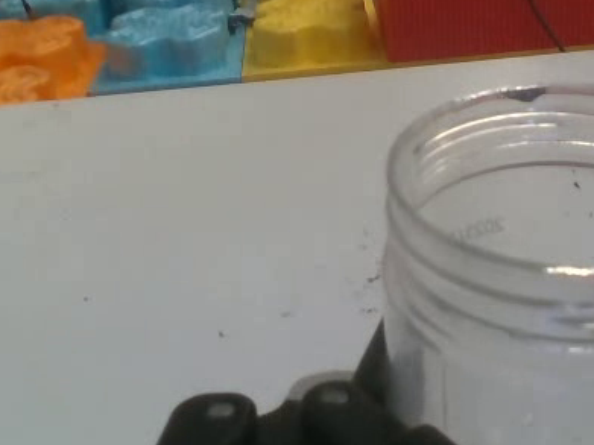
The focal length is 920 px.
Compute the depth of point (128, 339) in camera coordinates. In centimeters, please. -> 40.5
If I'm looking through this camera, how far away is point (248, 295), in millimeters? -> 423
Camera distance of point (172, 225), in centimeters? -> 48.4
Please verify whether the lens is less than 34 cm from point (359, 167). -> no
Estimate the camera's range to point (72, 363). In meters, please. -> 0.395
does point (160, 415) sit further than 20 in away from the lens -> no
